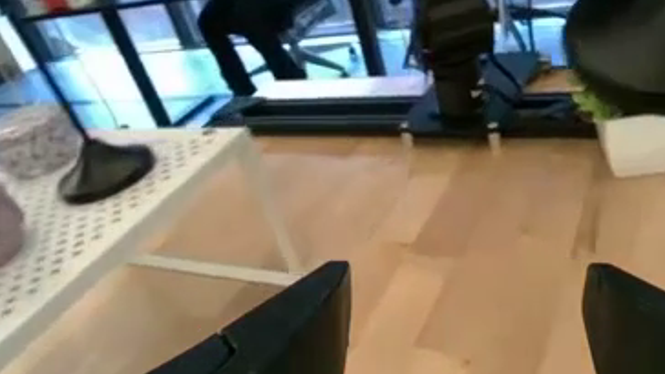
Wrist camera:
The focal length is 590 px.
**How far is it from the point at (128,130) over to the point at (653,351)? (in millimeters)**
516 millimeters

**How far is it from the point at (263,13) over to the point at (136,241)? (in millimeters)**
2775 millimeters

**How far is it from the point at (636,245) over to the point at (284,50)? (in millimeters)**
2857 millimeters

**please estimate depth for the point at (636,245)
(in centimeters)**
45.9 centimeters

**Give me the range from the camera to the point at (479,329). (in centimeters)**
43.7 centimeters

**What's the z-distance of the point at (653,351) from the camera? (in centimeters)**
7.6 centimeters

